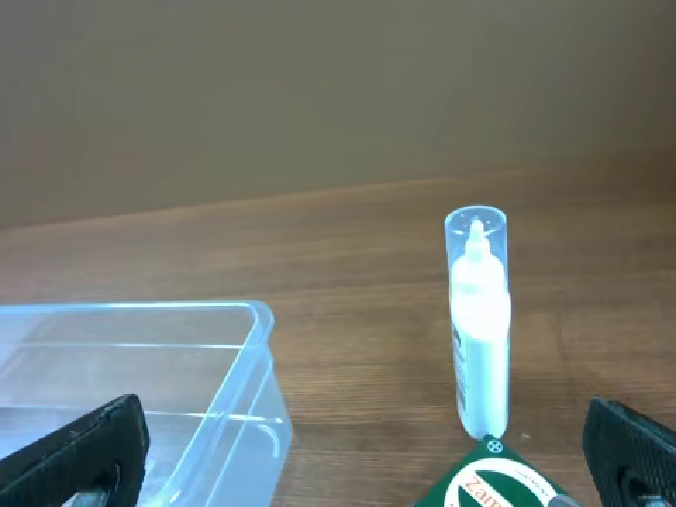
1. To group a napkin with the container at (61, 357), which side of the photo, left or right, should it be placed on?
left
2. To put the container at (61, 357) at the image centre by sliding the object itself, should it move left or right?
right
